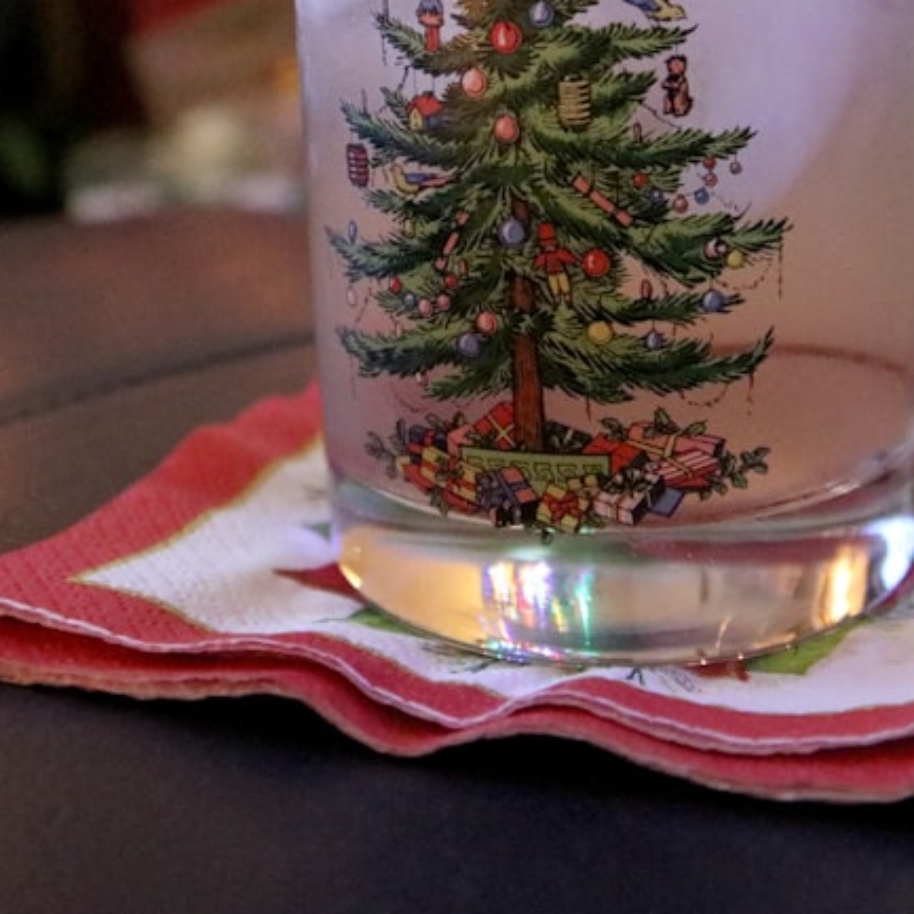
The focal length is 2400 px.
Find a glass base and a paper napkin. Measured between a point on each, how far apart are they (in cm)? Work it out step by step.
Glass base: at (634, 577), depth ≈ 29.5 cm
Paper napkin: at (414, 693), depth ≈ 28.5 cm
Difference across the image ≈ 2.8 cm
Depth difference = 29.5 − 28.5 = 1.0 cm
Straight-line distance = √(difference across the image² + depth difference²) = √(2.8² + 1.0²) = 3.0 cm
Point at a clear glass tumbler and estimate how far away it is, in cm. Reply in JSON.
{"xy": [625, 157], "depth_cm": 28.9}
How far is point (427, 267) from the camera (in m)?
0.298
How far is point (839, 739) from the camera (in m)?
0.274
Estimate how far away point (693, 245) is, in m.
0.293
